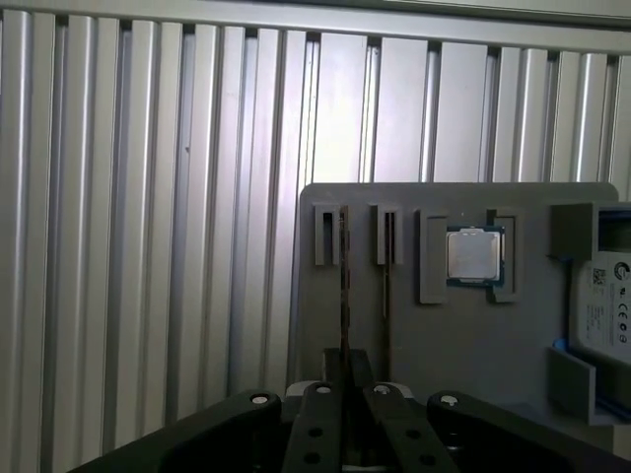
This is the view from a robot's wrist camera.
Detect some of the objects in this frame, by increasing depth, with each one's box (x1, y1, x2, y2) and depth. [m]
1. computer processor chip: [447, 227, 504, 286]; 0.237 m
2. gray plastic tray: [296, 183, 617, 437]; 0.248 m

